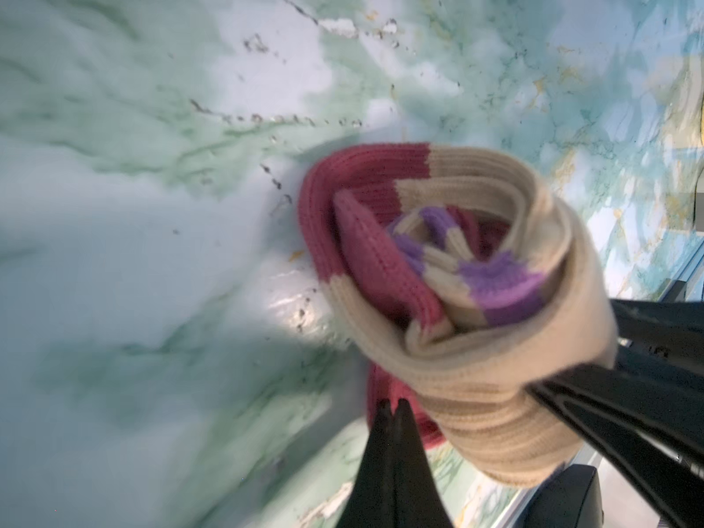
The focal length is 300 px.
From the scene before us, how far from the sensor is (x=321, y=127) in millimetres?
81

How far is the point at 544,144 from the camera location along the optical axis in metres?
0.135

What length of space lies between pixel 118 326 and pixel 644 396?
0.115 metres

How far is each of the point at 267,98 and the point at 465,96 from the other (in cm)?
7.3

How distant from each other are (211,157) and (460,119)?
8.5 cm

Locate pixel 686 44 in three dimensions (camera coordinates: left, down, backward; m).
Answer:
(-0.318, -0.195, -0.227)

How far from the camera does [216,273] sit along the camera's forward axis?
76 millimetres

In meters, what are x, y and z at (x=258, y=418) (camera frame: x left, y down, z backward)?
(0.025, 0.039, -0.088)

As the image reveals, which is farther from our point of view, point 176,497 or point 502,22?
point 502,22

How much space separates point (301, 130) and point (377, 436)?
0.250ft

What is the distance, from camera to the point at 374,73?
3.33 inches

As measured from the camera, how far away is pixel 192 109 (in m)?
0.067

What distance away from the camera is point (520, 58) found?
0.376 feet

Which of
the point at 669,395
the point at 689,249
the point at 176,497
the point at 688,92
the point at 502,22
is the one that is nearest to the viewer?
the point at 669,395

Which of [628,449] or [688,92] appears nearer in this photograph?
[628,449]

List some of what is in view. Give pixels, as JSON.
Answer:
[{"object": "socks", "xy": [467, 273]}]

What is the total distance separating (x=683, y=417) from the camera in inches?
2.14

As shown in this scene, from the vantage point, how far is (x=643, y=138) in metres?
0.205
